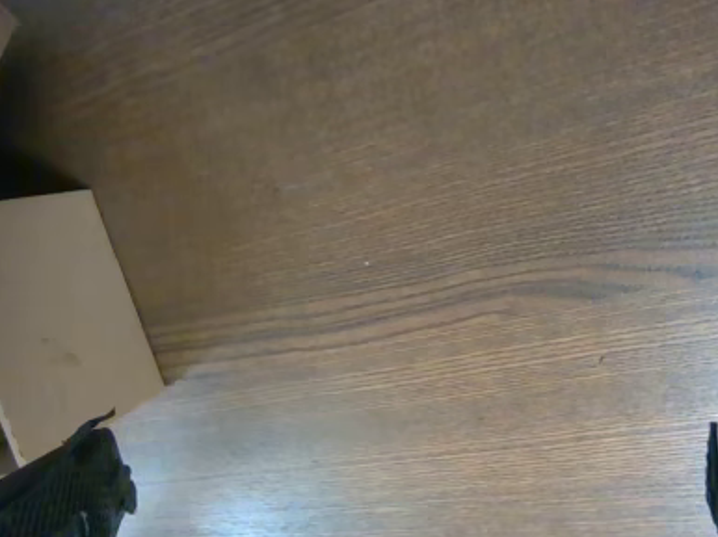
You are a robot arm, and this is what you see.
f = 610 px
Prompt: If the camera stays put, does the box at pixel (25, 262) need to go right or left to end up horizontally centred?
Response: right

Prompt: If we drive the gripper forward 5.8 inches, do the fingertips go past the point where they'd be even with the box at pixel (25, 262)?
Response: no

